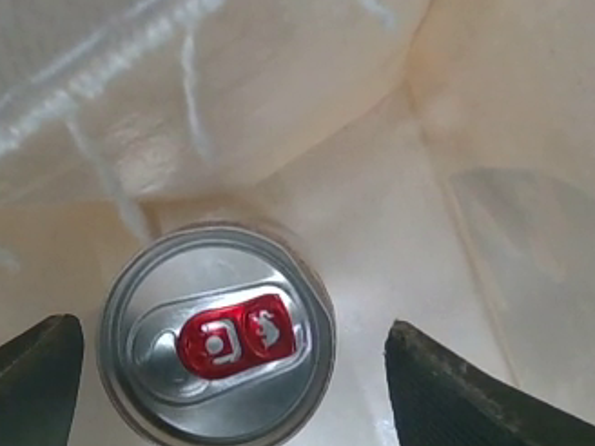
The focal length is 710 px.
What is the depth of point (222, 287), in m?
0.149
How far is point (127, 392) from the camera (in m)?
0.152
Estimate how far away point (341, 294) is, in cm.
27.6
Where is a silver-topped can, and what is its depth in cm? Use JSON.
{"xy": [218, 336], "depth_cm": 14.9}
